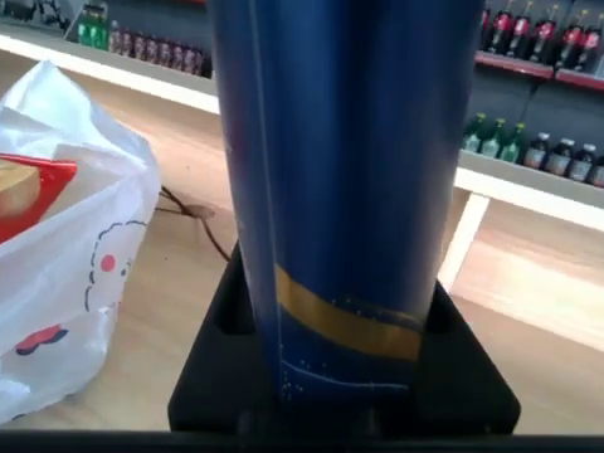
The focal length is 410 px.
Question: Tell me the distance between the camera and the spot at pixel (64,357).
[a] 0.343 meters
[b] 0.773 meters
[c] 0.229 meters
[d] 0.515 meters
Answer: c

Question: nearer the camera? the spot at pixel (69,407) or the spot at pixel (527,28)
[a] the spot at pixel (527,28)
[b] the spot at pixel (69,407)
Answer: b

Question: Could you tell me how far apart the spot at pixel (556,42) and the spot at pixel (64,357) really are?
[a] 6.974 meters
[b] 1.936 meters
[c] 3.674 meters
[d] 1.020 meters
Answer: b

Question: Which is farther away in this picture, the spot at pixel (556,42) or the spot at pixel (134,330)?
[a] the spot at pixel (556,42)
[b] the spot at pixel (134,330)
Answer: a

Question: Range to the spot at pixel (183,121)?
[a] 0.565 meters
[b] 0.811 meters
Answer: a

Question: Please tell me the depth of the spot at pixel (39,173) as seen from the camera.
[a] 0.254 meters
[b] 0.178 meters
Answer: a

